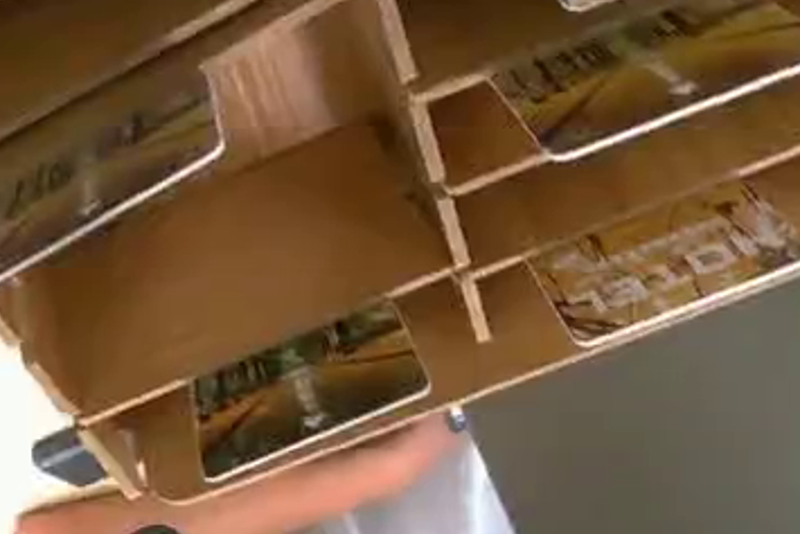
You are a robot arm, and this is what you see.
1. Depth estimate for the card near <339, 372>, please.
0.219 m
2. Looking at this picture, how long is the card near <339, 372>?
0.052 m
